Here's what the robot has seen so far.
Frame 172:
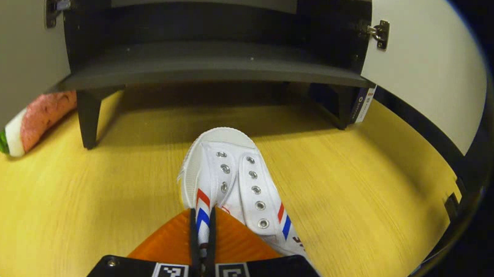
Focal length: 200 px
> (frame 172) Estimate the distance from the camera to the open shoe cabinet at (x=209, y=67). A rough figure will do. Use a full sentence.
The open shoe cabinet at (x=209, y=67) appears at a camera distance of 21 cm.
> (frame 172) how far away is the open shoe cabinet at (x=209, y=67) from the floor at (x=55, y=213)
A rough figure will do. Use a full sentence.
The vector from the floor at (x=55, y=213) to the open shoe cabinet at (x=209, y=67) has a length of 28 cm.
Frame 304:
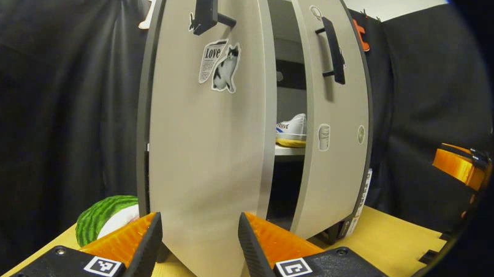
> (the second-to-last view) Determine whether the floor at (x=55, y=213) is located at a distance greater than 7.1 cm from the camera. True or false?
True
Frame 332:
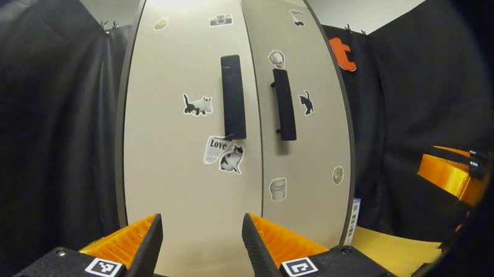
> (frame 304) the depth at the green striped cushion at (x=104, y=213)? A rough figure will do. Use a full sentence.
In camera coordinates, the green striped cushion at (x=104, y=213) has a depth of 34 cm.
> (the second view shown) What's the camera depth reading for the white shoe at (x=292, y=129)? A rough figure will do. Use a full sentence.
The white shoe at (x=292, y=129) sits 39 cm from the camera.
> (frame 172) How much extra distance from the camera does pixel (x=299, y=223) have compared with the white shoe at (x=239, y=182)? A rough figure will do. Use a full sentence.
Relative to the white shoe at (x=239, y=182), pixel (x=299, y=223) is further back by 5 cm.
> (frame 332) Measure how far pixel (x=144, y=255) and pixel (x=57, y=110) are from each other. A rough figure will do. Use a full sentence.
Going straight from pixel (x=144, y=255) to pixel (x=57, y=110) covers 71 cm.
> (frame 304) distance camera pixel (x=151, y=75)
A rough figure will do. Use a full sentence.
Measured from the camera, pixel (x=151, y=75) is 30 cm away.
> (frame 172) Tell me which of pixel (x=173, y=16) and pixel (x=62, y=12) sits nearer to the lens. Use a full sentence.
Comparing how far pixel (x=173, y=16) and pixel (x=62, y=12) are from the camera, the nearer is pixel (x=62, y=12).
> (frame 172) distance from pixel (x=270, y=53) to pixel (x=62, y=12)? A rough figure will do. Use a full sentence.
Pixel (x=270, y=53) and pixel (x=62, y=12) sit about 31 cm from each other.
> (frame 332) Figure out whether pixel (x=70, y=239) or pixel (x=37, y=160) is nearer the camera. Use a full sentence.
Of the two, pixel (x=37, y=160) and pixel (x=70, y=239), the one nearest the camera is pixel (x=37, y=160).
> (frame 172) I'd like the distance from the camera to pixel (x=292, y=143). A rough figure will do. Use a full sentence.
The camera is separated from pixel (x=292, y=143) by 33 cm.
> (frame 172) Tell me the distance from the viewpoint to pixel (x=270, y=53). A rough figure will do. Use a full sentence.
In camera coordinates, pixel (x=270, y=53) has a depth of 30 cm.
